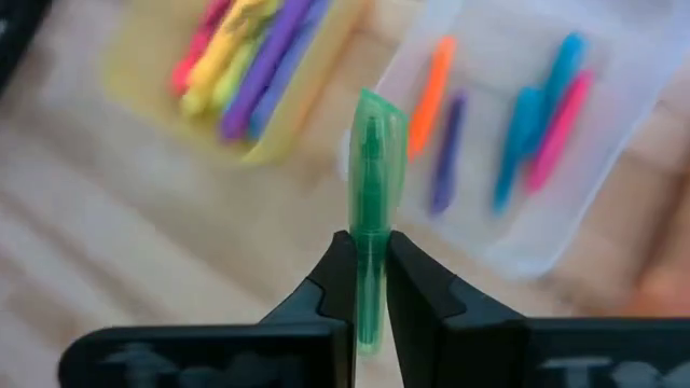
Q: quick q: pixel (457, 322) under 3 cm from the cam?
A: No
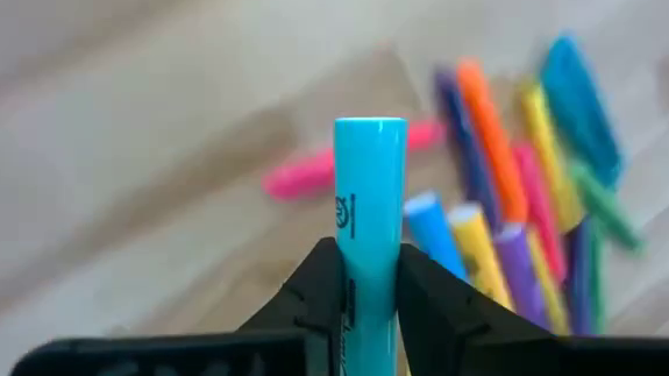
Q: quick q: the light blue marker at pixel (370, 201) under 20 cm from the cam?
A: Yes
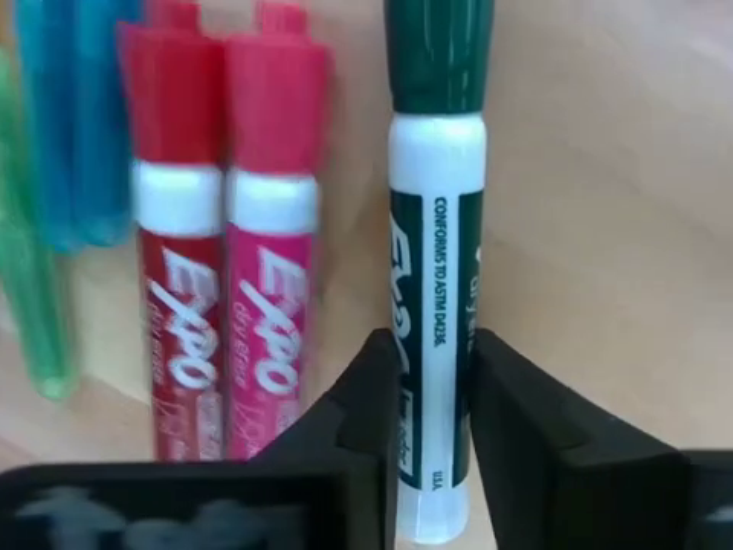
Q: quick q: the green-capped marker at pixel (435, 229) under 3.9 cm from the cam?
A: No
